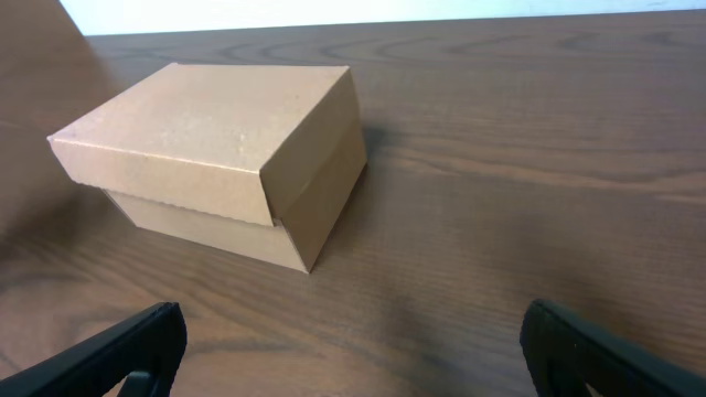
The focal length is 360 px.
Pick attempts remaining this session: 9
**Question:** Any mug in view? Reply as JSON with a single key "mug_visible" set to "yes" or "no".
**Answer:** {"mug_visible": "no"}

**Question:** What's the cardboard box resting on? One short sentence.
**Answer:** The cardboard box is resting on a dark brown wood-grain surface.

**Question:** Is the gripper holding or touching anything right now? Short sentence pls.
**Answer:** No, the gripper's jaws are open with nothing between them.

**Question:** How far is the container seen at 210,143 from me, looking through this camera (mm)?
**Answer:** 223

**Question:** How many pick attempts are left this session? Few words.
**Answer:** 9 pick attempts

